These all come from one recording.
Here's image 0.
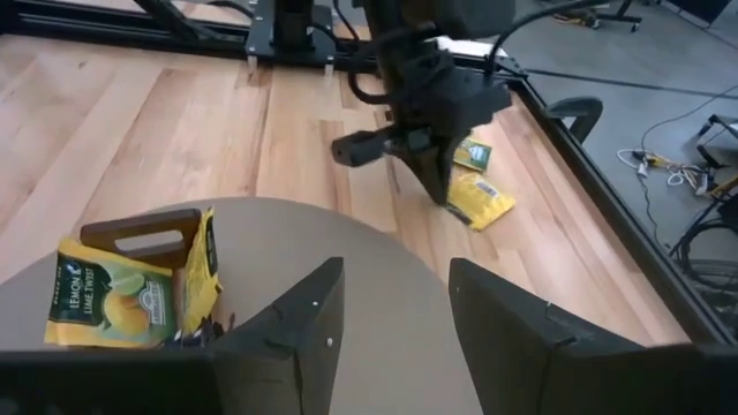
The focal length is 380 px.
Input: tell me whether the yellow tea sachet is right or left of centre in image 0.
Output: left
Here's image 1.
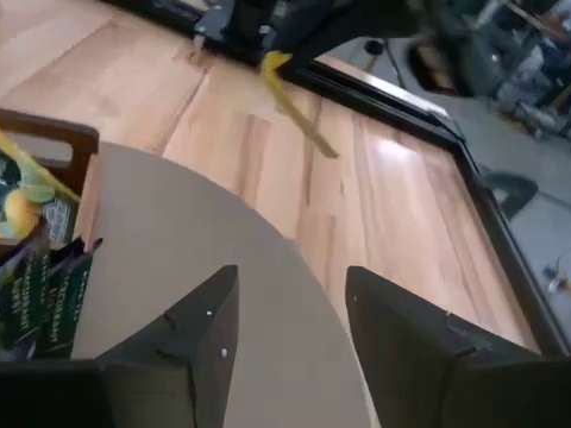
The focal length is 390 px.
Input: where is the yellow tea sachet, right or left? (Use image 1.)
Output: left
